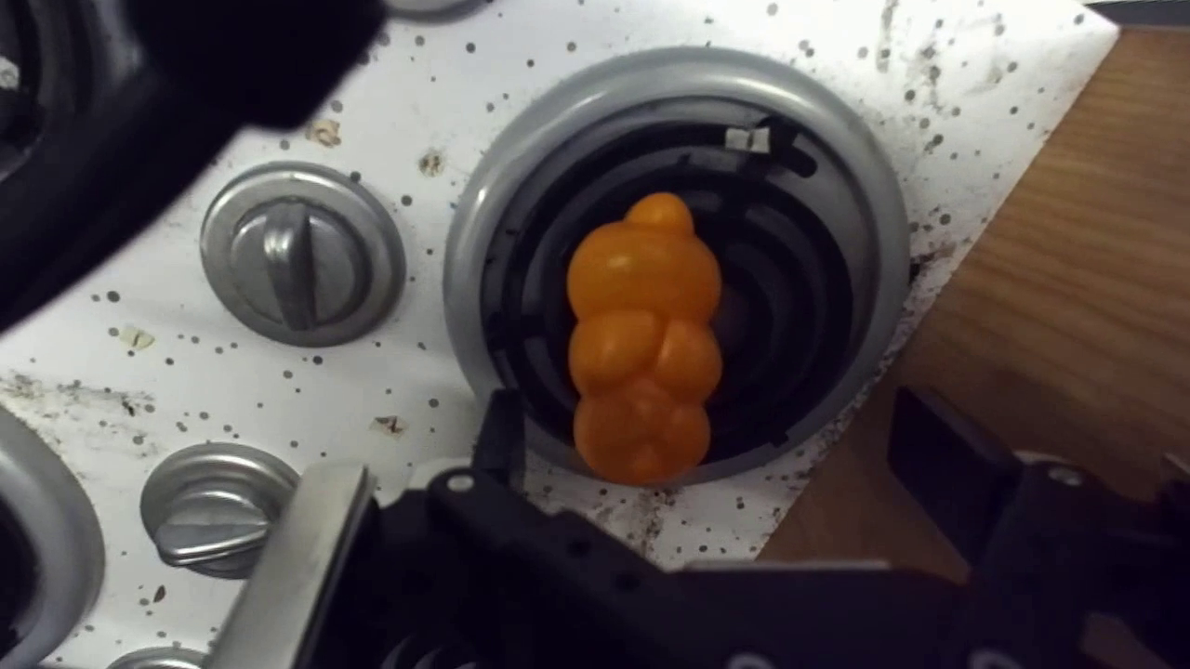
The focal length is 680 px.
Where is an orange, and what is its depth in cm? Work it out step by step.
Location: (646, 344)
Endpoints: (642, 200), (646, 484)
Span in the image = √((646 − 642)² + (484 − 200)²) = 284 px
Physical span ≈ 7.5 cm
Depth = focal length × physical span ÷ span in the image = 680 × 7.5 ÷ 284 = 18.0 cm
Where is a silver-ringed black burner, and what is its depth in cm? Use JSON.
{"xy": [791, 287], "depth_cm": 19.3}
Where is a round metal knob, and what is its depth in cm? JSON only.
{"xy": [302, 255], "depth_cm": 18.2}
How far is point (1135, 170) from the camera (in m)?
0.166
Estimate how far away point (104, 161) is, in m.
0.166
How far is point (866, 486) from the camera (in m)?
0.214
